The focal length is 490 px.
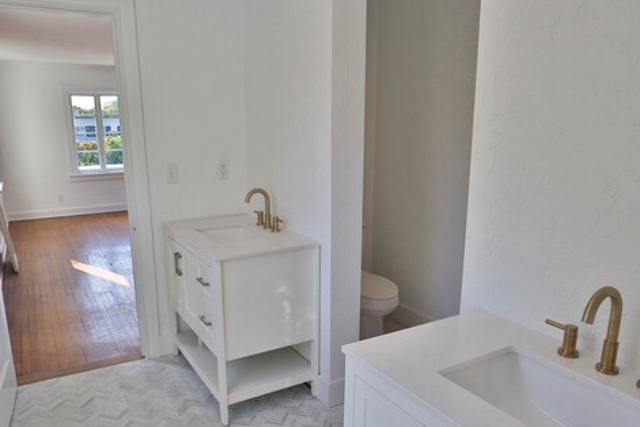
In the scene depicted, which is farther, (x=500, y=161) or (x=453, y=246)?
(x=453, y=246)

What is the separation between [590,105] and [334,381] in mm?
1742

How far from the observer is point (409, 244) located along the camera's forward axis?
3.40m

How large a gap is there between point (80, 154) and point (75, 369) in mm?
5902

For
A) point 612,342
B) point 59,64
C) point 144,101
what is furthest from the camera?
point 59,64

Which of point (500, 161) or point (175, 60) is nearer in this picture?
point (500, 161)

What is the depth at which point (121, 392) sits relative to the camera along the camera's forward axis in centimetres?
260

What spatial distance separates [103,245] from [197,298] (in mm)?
4103

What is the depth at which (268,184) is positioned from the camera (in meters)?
2.89

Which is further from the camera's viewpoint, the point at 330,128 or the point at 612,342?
the point at 330,128

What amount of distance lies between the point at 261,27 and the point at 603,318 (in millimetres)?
2231

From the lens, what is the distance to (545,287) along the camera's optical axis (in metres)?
1.46

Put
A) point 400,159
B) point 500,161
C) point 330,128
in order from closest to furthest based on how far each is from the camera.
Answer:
point 500,161 → point 330,128 → point 400,159

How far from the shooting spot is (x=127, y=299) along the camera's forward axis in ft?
13.4

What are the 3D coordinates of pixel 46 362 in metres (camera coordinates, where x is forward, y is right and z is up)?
(2.95, -1.67, -0.91)

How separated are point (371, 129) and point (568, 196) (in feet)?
7.41

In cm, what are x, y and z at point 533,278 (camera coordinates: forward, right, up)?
(149, 64, -20)

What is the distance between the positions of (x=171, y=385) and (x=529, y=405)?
195 centimetres

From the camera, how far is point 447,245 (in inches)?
123

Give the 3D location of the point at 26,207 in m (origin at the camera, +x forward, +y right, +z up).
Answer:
(7.45, -4.46, 0.09)

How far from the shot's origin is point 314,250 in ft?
8.00

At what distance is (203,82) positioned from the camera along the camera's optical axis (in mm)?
2933

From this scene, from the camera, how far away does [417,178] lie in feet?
10.8
